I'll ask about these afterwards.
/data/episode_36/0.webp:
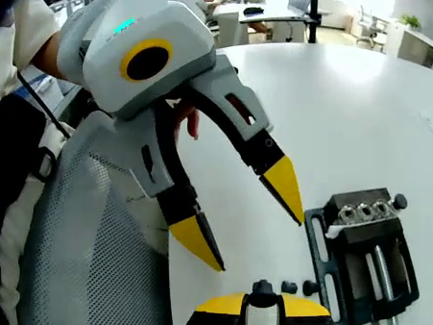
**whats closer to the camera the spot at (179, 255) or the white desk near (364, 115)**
spot at (179, 255)

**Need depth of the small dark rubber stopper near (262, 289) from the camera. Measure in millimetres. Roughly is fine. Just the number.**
108

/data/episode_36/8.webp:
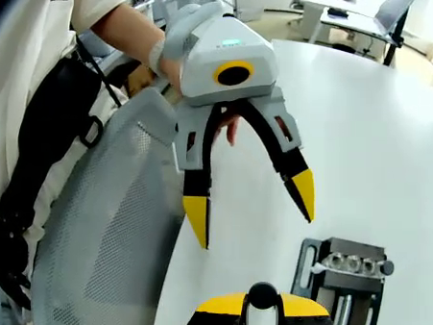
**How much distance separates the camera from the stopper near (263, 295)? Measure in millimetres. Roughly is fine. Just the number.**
105

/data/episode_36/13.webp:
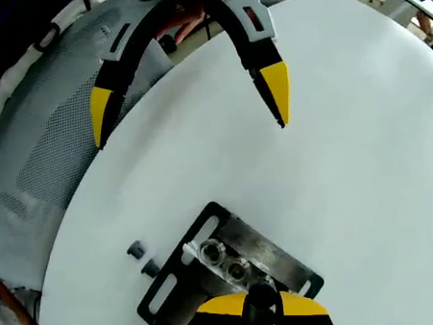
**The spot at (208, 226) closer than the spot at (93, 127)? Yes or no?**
no

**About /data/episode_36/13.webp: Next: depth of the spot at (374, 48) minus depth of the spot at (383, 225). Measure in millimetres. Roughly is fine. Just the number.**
104

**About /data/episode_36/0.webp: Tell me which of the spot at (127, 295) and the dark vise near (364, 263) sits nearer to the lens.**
dark vise near (364, 263)

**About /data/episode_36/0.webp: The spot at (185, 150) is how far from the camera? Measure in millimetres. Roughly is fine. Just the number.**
352

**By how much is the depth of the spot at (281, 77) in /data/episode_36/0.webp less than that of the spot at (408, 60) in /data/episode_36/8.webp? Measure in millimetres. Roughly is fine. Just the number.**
1514

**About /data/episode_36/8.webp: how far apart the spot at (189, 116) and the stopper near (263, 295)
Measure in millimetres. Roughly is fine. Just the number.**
145

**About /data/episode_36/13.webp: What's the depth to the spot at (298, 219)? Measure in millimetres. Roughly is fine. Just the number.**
184

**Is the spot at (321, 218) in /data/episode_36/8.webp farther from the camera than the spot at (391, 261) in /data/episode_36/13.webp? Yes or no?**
yes

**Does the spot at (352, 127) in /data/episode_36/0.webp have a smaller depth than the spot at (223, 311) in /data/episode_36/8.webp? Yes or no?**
no

